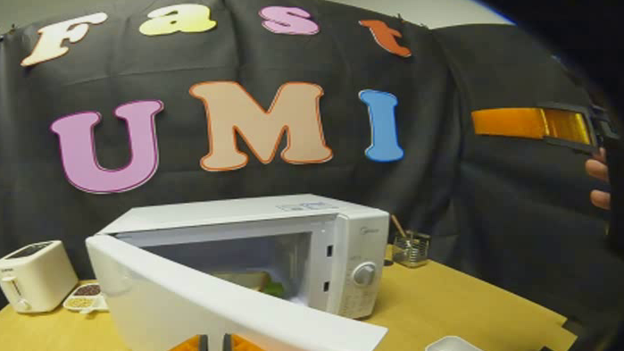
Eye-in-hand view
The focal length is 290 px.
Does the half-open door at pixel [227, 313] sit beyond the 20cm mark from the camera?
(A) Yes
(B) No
(B)
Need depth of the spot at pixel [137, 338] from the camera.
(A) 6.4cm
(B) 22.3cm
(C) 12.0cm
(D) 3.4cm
(B)
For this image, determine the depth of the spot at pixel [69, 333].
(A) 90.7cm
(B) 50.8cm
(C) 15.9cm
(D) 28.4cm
(D)
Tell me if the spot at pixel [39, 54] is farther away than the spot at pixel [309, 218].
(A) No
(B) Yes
(B)
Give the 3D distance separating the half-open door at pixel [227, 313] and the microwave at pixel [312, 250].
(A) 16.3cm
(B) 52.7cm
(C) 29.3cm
(C)
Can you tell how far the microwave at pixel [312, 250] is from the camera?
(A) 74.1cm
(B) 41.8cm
(B)
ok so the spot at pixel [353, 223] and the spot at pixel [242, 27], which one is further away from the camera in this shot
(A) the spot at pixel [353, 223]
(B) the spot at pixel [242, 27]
(B)
